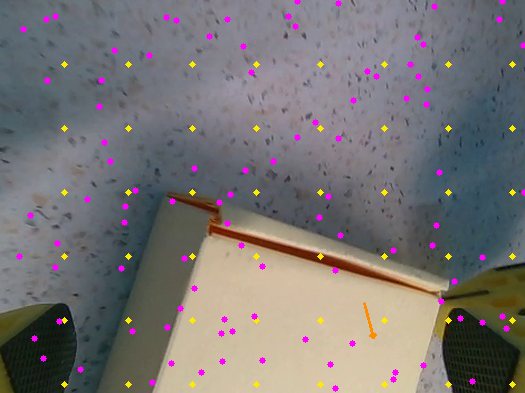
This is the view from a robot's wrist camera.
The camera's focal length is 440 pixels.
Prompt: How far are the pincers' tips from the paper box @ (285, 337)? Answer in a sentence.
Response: The gap between the jaw tips and the paper box @ (285, 337) is about 37mm.

